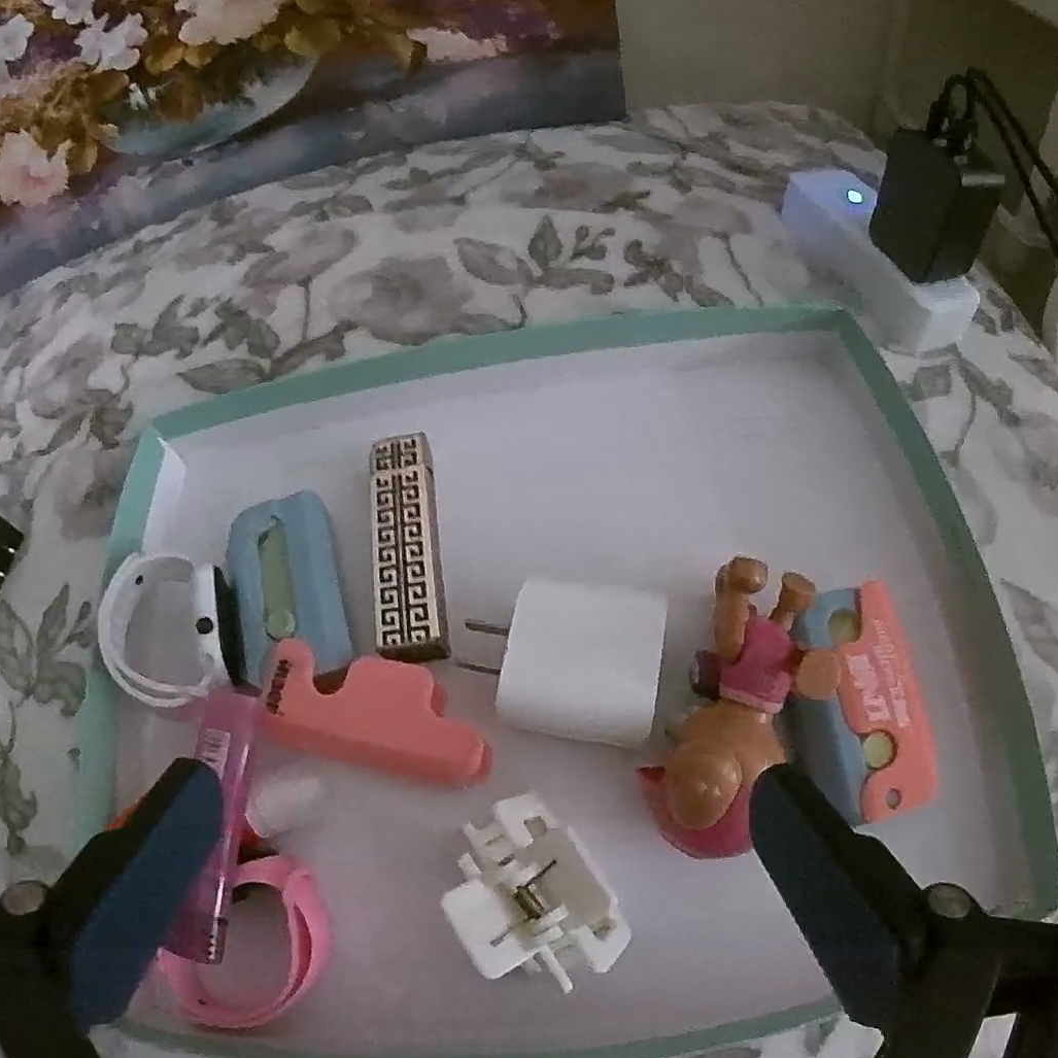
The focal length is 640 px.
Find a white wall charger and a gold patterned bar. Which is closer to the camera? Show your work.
White wall charger: pixel (583, 661), depth ~ 16.2 cm
Gold patterned bar: pixel (408, 558), depth ~ 19.6 cm
Depths: 16.2 < 19.6
Answer: white wall charger
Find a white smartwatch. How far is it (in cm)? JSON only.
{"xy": [161, 641], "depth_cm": 21.6}
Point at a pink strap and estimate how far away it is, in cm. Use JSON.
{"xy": [264, 945], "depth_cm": 16.4}
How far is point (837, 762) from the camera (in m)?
0.146
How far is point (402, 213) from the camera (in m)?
0.315
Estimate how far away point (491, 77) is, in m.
0.317
